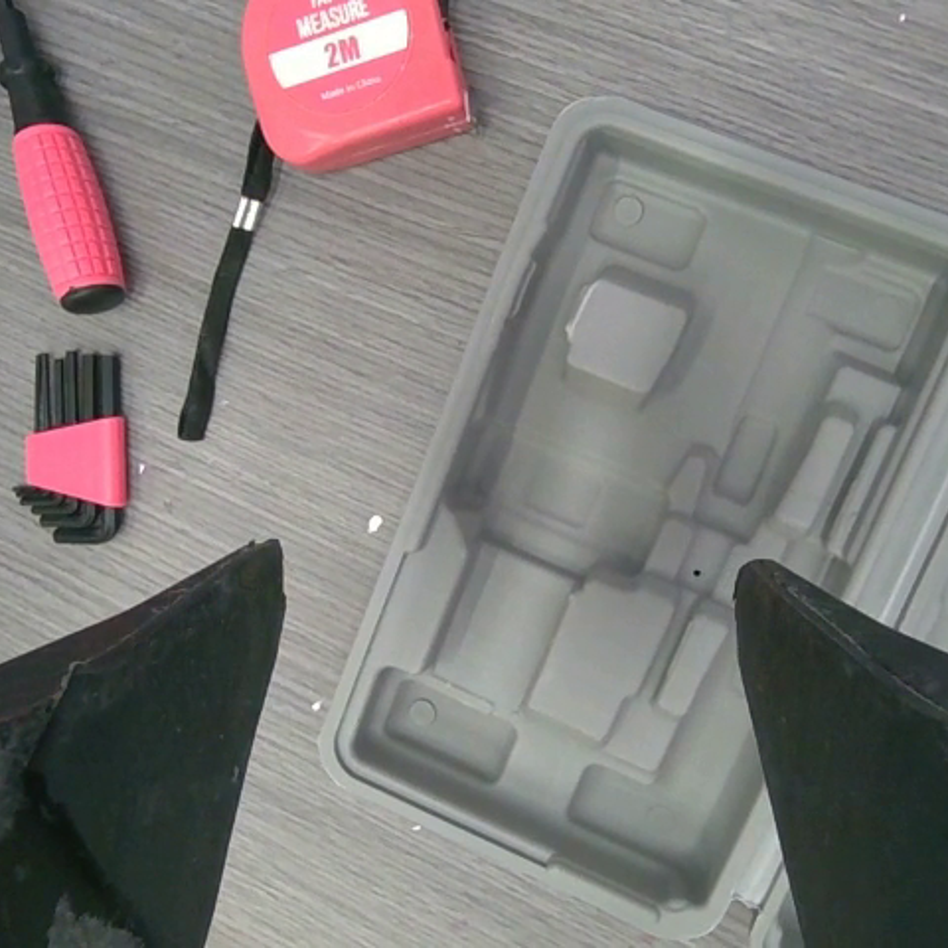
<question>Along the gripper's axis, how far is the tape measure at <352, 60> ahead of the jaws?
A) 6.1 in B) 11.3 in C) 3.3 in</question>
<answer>A)</answer>
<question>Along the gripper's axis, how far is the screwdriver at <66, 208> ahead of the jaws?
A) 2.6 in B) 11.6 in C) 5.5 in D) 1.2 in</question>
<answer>C)</answer>
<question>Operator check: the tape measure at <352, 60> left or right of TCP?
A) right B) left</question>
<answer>B)</answer>
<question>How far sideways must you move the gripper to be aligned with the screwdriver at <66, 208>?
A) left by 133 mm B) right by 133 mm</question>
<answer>A)</answer>
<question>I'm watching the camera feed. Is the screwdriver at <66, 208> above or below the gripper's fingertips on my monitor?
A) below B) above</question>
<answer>B)</answer>
